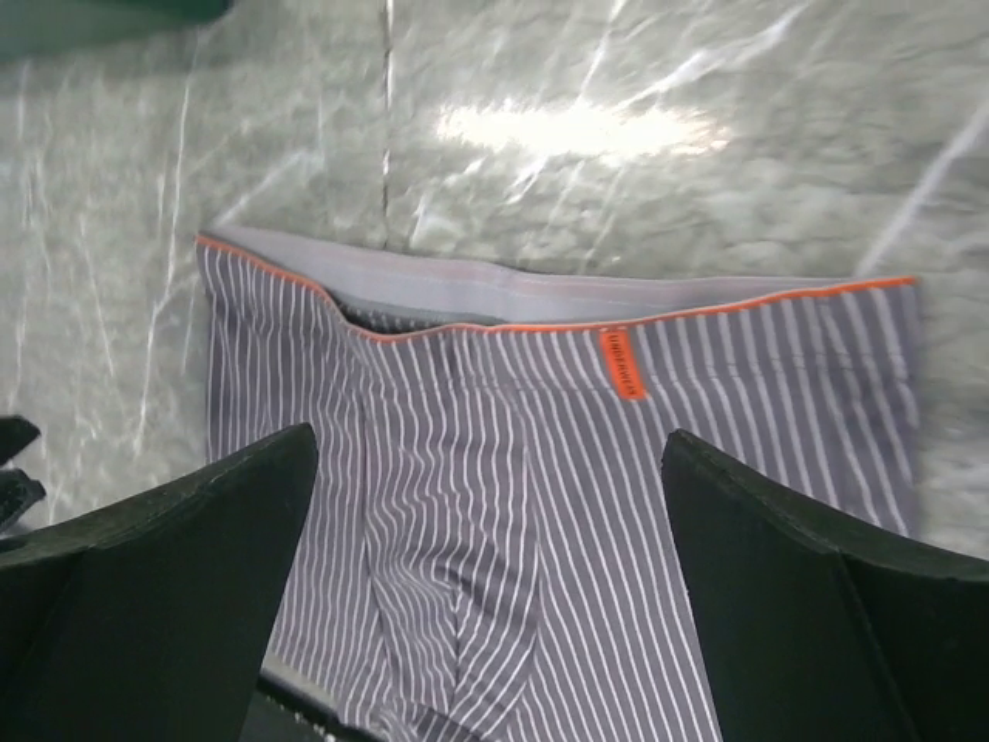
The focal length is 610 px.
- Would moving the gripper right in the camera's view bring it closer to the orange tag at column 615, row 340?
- yes
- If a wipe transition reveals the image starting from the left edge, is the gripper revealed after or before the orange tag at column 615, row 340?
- before
